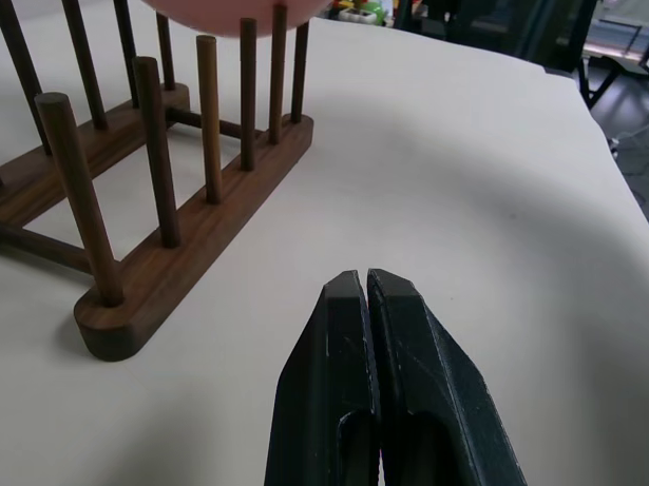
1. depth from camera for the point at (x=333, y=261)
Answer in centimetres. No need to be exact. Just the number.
22
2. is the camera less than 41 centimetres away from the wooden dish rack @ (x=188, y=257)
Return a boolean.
True
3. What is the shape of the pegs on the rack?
Cylindrical rods
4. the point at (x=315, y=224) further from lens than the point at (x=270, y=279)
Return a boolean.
True
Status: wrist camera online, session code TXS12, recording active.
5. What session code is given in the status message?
The session code is TXS12.
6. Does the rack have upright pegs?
Yes, it does.
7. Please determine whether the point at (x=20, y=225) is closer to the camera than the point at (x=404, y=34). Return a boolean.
True
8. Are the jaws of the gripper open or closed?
They are closed.
